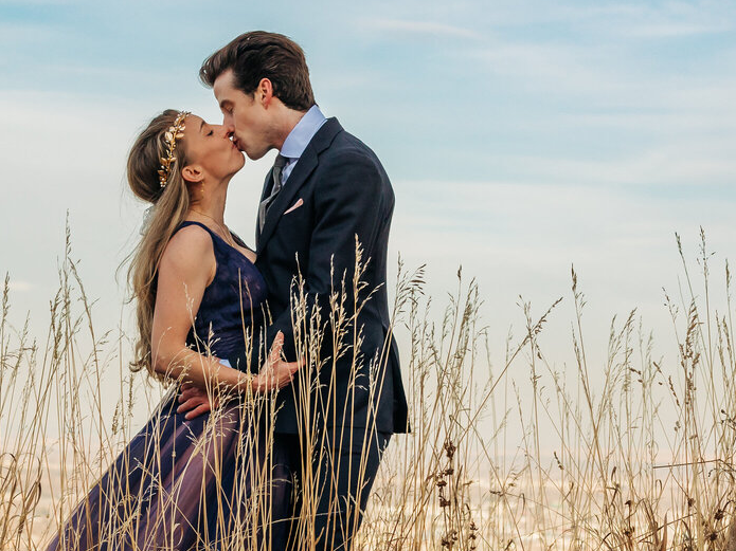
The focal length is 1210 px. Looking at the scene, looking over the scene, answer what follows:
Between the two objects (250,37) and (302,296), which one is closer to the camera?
(302,296)

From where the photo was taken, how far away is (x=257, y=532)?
272cm

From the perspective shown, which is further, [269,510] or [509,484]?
[509,484]

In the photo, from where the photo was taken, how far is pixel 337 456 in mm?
2764

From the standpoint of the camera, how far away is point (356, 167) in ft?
9.25

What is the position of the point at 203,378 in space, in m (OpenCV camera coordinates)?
(-0.39, 0.25, 2.88)

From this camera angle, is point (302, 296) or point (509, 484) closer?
point (302, 296)

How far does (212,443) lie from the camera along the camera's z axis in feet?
9.23

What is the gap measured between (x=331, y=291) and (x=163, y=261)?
1.58ft

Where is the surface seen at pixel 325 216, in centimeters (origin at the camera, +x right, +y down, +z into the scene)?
(-10, -14, 280)

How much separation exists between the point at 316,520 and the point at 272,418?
294mm

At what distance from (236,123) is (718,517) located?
5.26ft

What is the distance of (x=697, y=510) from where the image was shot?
3.16m

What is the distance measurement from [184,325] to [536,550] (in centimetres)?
119

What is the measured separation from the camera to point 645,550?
3112 millimetres

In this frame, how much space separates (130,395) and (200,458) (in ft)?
0.74

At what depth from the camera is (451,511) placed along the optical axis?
2917mm

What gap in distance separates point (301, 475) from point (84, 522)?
0.55m

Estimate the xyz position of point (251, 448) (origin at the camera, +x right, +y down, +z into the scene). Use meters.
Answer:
(-0.25, 0.37, 2.61)

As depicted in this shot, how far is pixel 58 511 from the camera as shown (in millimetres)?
2938

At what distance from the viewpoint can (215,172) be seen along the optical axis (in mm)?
3101
